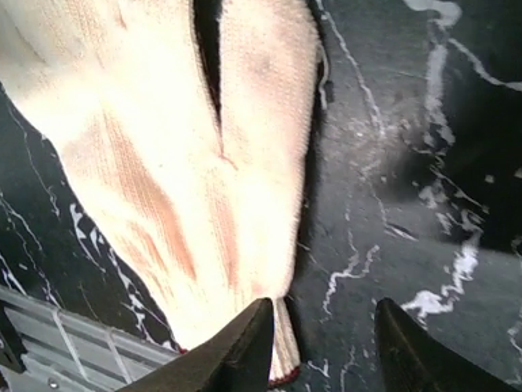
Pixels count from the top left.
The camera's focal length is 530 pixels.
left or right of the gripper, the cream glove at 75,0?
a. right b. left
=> b
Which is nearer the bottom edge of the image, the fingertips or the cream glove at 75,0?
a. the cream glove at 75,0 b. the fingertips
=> b
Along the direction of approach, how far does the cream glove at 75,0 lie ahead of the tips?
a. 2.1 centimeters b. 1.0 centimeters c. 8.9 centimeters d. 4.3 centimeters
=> c
